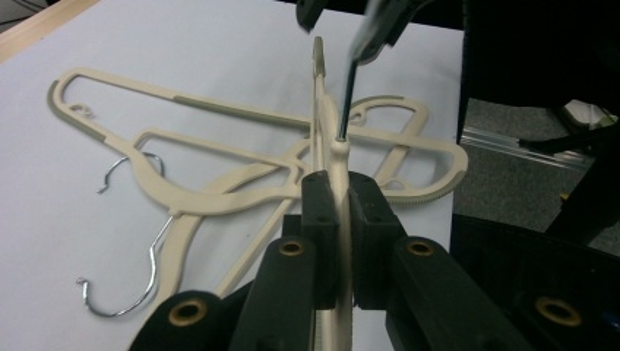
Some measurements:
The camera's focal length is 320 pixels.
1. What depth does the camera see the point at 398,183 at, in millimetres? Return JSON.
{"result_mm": 274}
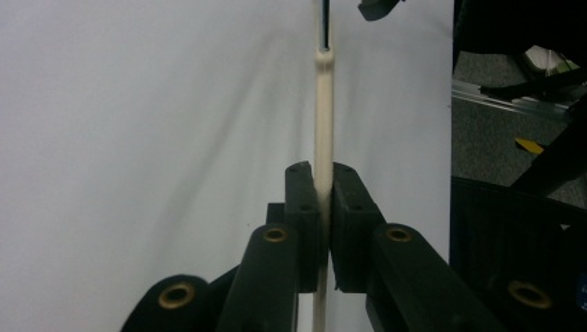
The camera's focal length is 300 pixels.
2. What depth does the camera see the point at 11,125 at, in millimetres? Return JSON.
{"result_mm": 240}
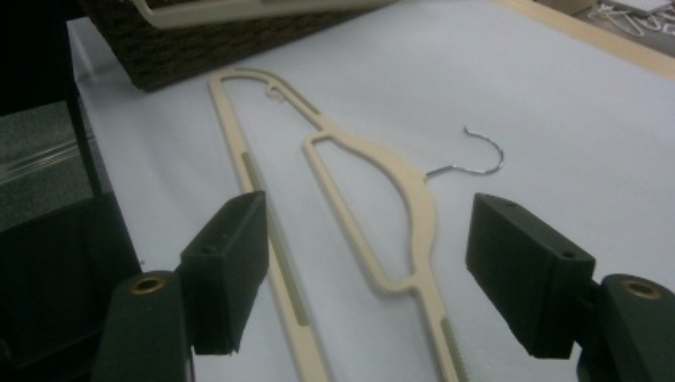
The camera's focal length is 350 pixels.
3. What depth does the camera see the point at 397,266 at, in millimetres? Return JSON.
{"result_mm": 228}
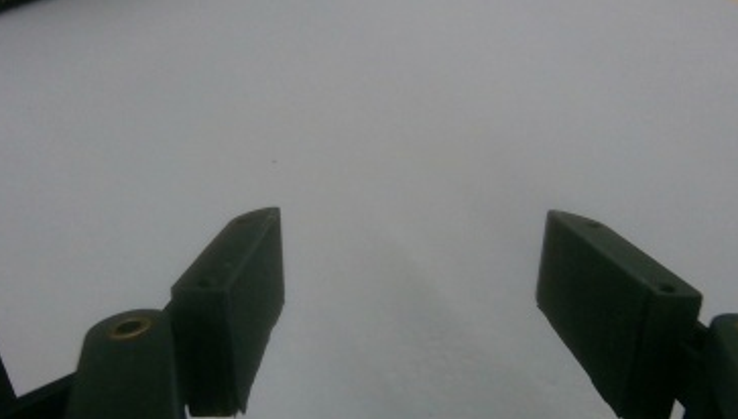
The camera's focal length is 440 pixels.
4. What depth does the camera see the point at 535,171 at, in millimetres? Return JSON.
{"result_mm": 242}
